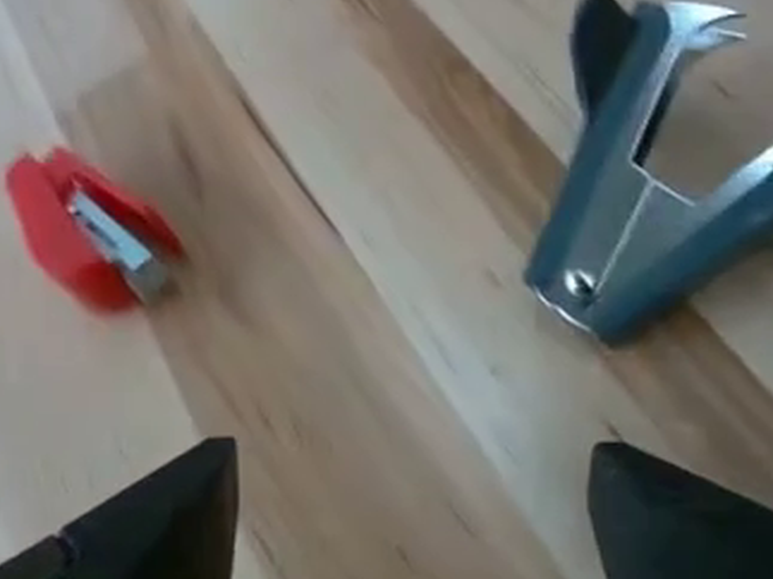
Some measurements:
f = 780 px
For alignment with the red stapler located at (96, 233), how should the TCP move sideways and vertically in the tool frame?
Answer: left: 0.062 metres, up: 0.025 metres
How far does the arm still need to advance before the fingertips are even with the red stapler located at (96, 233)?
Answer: 0.062 metres
